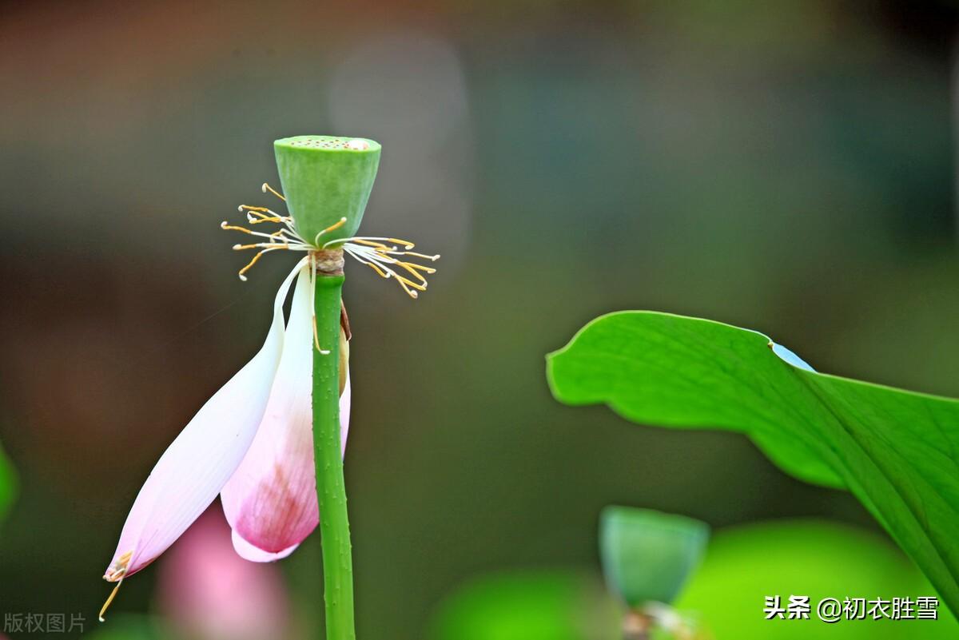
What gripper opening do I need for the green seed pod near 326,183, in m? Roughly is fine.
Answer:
0.03 metres
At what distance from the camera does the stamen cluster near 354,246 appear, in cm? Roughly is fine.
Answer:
54 centimetres
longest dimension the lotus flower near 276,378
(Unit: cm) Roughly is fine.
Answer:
17 centimetres
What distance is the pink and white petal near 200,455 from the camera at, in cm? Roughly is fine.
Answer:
50 centimetres
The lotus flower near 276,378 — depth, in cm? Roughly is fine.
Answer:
52 centimetres
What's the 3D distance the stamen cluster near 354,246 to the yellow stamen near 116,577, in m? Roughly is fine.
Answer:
0.14 metres
